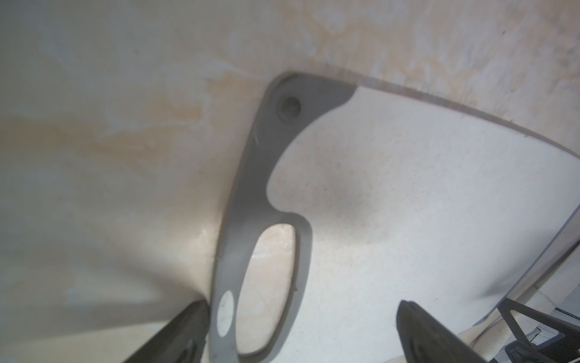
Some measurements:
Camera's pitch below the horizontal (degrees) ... 59
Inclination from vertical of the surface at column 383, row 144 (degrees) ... 88
